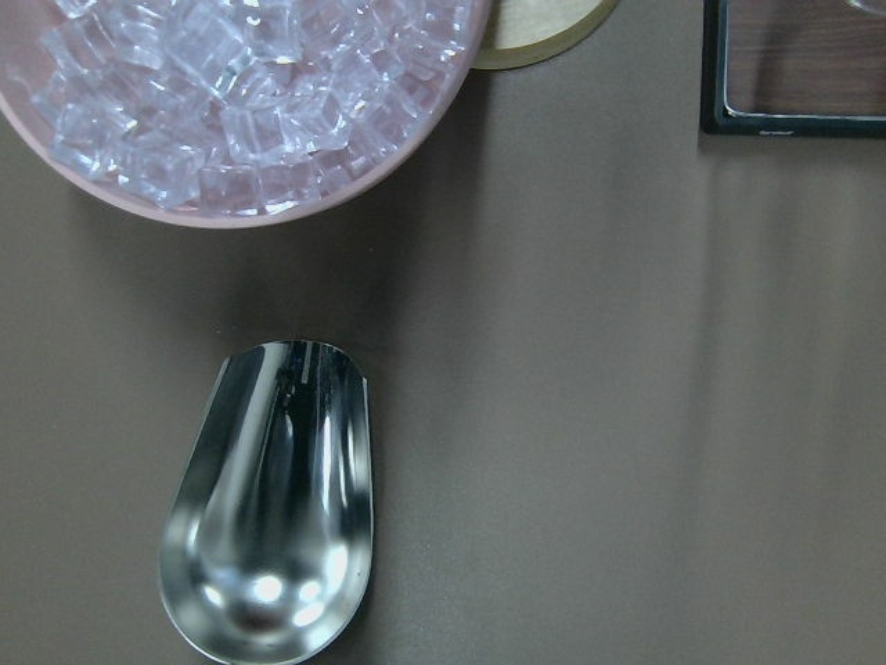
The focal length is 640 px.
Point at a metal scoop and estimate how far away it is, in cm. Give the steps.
Location: (266, 550)
Endpoints: (175, 502), (371, 502)
Apparent size = 371 - 175 = 196 px
Actual size ~ 9.4 cm
Distance = focal length * actual size / apparent size = 640 * 9.4 / 196 = 30.7 cm
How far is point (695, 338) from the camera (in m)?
0.329
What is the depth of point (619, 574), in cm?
33.3
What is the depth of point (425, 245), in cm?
33.0
